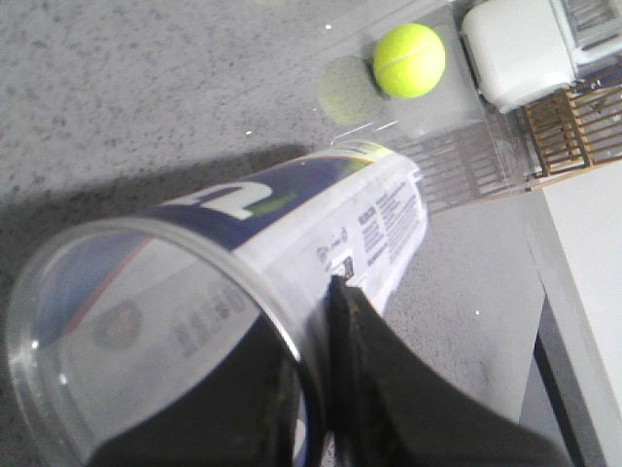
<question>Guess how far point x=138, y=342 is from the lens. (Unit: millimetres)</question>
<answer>156mm</answer>
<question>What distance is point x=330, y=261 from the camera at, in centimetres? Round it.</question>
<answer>13cm</answer>
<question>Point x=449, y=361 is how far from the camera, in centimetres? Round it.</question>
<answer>40cm</answer>
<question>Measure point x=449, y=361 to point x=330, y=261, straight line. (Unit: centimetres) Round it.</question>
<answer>32cm</answer>
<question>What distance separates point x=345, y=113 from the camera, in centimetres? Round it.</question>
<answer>37cm</answer>
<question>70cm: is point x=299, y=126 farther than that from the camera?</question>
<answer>no</answer>
